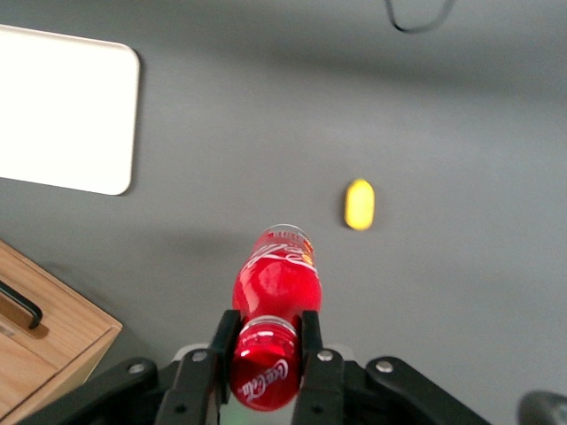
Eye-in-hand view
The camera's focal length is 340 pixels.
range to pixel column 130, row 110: 61 cm.
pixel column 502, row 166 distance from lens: 61 cm.
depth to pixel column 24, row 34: 59 cm.
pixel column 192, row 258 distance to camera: 66 cm.
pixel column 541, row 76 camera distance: 58 cm.
